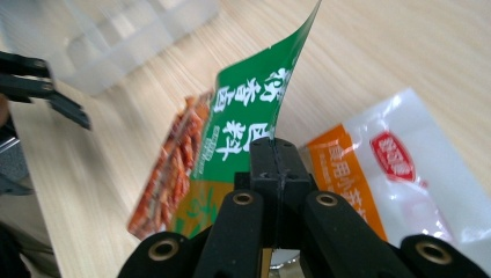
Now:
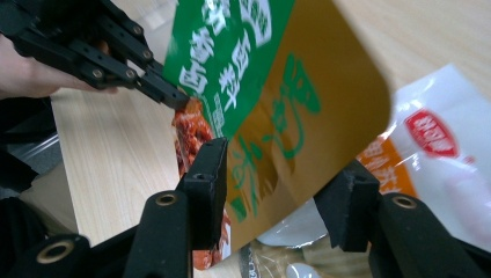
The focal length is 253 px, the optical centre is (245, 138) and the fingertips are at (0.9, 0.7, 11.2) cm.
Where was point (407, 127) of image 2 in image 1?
[372, 149]
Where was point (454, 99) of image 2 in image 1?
[412, 123]
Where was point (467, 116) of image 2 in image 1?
[423, 142]
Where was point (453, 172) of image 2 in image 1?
[410, 195]
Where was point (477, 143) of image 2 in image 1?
[431, 169]
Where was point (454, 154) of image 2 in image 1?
[412, 178]
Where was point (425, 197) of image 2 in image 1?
[385, 219]
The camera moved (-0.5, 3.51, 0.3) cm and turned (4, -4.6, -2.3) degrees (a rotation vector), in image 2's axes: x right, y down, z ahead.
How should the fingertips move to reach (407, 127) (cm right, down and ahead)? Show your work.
Match in image 1: (372, 149)
Lens distortion: small
Corrected for the turn = (372, 149) rotated by (-4, 4.6, 2.3) degrees = (399, 173)
Parallax in y = 173 - 127 = 46 px
Pixels from centre = 173 - 138 = 35 px
Depth = (focal length * move down - pixels from centre * move ahead) / parallax = (253 * 3.51 - 35 * 0.3) / 46 = (888.03 - 10.5) / 46 = 877.53 / 46 = 19.1 cm
Right of the camera = (x - centre x) * depth / focal length = (407 - 245) * 19.1 / 253 = 12.2 cm
Down from the camera = (y - centre y) * depth / focal length = (127 - 138) * 19.1 / 253 = -0.8 cm
Offset = (right, down, depth) - fingertips = (12.2, -0.8, 19.1) - (0.9, 0.7, 11.2) = (11.3, -1.5, 7.9) cm
Between the fingers? no
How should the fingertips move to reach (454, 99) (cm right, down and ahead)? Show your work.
Match in image 1: (412, 123)
Lens distortion: small
Corrected for the turn = (412, 123) rotated by (-4, 4.6, 2.3) degrees = (443, 148)
Parallax in y = 148 - 99 = 49 px
Pixels from centre = 148 - 138 = 10 px
Depth = (focal length * move down - pixels from centre * move ahead) / parallax = (253 * 3.51 - 10 * 0.3) / 49 = (888.03 - 3) / 49 = 885.03 / 49 = 18.1 cm
Right of the camera ≈ 15.2 cm
Down from the camera ≈ -2.9 cm
Offset = (right, down, depth) - fingertips = (15.2, -2.9, 18.1) - (0.9, 0.7, 11.2) = (14.3, -3.6, 6.9) cm
Between the fingers? no
